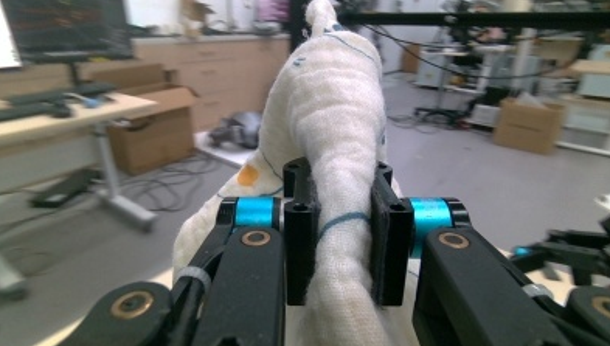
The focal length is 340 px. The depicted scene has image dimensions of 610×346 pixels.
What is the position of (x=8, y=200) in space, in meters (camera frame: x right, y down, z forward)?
(-1.740, 0.164, 1.942)

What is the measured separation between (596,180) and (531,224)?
0.95 m

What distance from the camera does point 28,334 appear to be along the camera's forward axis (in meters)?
1.15

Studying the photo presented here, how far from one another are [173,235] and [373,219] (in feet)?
5.75

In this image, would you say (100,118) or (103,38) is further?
(103,38)

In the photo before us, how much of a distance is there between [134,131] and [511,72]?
3516mm

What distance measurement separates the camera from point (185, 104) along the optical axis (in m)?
2.37

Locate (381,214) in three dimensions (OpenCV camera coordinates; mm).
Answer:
(19, 10, 83)

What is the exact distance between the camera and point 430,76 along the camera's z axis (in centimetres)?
522.8

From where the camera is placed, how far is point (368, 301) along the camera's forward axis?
7.8 cm

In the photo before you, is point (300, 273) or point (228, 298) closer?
point (228, 298)

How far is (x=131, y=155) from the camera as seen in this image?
221.9cm

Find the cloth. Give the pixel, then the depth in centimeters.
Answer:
(332, 124), 11.3 centimeters

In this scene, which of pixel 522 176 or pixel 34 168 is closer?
pixel 34 168

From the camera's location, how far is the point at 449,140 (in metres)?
3.02

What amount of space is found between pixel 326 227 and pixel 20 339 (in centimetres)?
153.2

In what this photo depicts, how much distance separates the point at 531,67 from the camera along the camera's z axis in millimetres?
3461

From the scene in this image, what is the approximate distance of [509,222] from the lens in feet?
5.97
